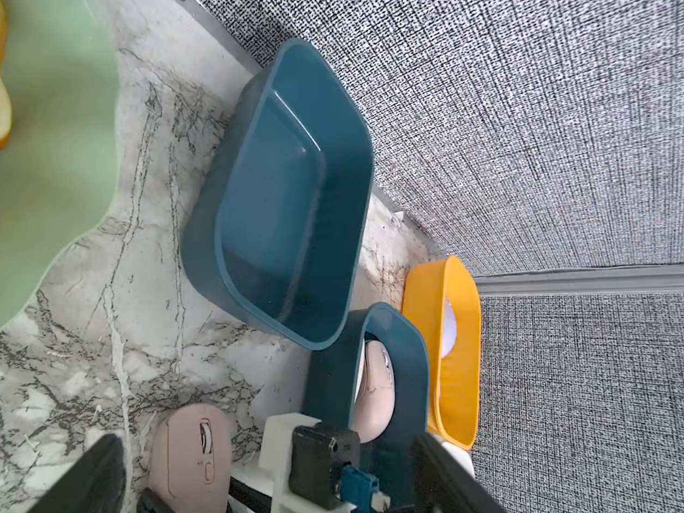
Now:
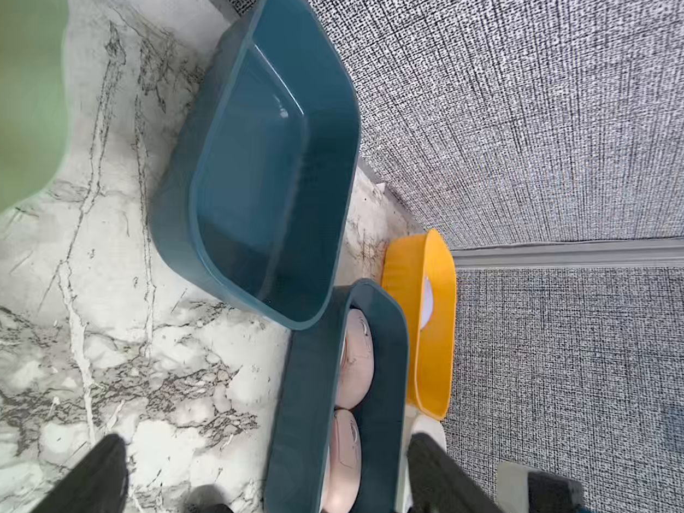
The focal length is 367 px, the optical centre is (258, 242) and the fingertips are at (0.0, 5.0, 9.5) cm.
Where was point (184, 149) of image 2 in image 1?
[211, 186]
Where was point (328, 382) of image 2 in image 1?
[346, 403]
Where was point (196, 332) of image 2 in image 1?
[221, 352]
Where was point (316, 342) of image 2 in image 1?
[334, 365]
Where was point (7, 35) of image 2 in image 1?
[73, 103]
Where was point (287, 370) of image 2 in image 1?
[307, 391]
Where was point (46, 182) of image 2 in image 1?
[99, 219]
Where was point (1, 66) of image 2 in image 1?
[68, 128]
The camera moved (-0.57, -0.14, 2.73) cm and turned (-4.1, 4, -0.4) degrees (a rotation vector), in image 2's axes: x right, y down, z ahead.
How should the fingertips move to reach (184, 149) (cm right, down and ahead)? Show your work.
In image 1: (211, 186)
Lens distortion: small, but non-square pixels can throw off triangulation
Depth ~ 23.8 cm
Right of the camera ~ -4.8 cm
Down from the camera ~ -5.7 cm
Offset = (right, down, depth) - fingertips = (-4.8, -5.7, 23.8) - (0.0, 5.0, 9.5) = (-4.8, -10.7, 14.3) cm
Between the fingers? no
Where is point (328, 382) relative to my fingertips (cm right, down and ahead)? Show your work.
In image 1: (346, 403)
Lens distortion: small
Without the rotation = (346, 403) rotated by (4.1, -4, 0.4) degrees = (316, 371)
Shift in x = 316 - 328 = -12 px
Pixels from centre = 316 - 258 = 58 px
Depth = (focal length * move right - pixels from centre * move ahead) / shift = (367 * (-0.57) - 58 * 2.73) / (-12) = (-209.19 - 158.34) / (-12) = -367.53 / (-12) = 30.6 cm
Right of the camera ~ 5.8 cm
Down from the camera ~ 10.9 cm
Offset = (right, down, depth) - fingertips = (5.8, 10.9, 30.6) - (0.0, 5.0, 9.5) = (5.8, 5.9, 21.1) cm
Between the fingers? no
